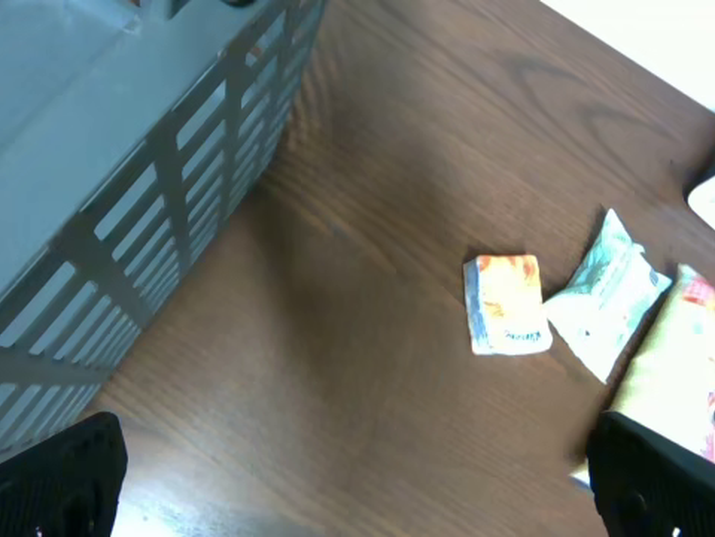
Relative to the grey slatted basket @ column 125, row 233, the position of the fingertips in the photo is lower.
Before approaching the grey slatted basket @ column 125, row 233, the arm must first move 7.5cm to the left and 1.2cm up.
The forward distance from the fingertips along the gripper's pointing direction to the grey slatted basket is 7.9cm.
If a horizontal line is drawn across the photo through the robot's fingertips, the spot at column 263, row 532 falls below it.
